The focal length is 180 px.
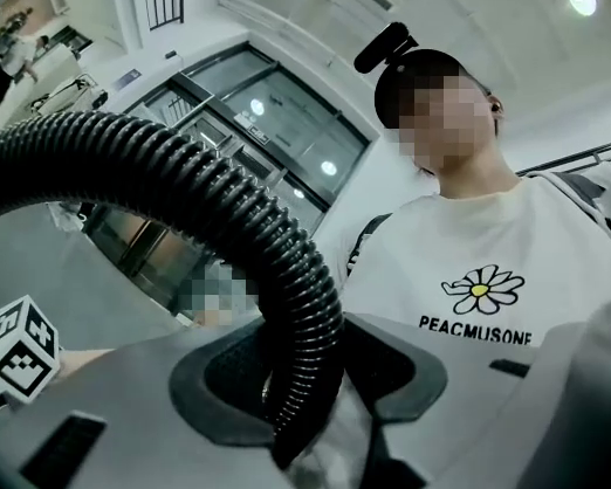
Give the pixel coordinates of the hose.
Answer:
(286, 271)

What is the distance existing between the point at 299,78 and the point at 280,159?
219.2 centimetres

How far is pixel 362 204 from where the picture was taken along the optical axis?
277.3 cm

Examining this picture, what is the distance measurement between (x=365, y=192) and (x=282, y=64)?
10.651ft

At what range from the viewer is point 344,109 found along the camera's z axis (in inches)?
118.88

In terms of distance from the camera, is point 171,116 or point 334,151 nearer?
point 171,116

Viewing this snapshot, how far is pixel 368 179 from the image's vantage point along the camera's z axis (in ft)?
9.37

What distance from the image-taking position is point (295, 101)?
2.86 m

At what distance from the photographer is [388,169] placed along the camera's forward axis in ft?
10.09

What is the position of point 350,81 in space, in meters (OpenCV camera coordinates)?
(0.878, -3.166, 2.576)

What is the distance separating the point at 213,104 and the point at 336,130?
237.4cm

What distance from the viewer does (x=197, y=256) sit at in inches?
82.24

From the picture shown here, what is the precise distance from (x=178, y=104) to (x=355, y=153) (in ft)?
11.29

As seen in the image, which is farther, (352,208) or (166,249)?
(352,208)

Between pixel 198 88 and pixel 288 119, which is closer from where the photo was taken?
pixel 198 88

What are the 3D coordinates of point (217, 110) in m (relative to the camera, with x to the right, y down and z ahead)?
(-1.365, -2.015, 2.102)

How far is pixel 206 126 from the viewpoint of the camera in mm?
2111

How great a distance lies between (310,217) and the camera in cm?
279.8
